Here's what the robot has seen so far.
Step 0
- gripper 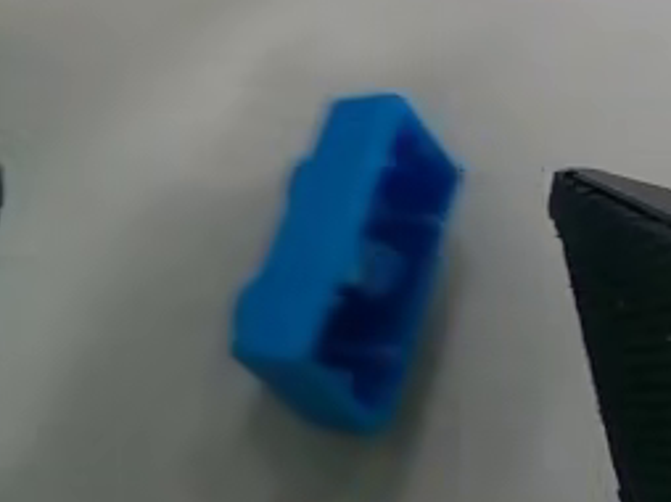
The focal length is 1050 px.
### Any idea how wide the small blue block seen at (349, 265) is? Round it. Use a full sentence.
To grasp the small blue block seen at (349, 265), the gripper must open about 2 cm.

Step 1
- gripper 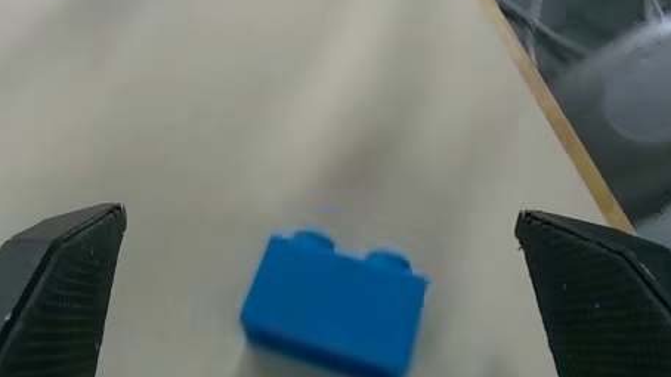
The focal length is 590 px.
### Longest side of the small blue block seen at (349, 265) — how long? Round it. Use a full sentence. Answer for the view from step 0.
In real life, the small blue block seen at (349, 265) is about 4 cm long.

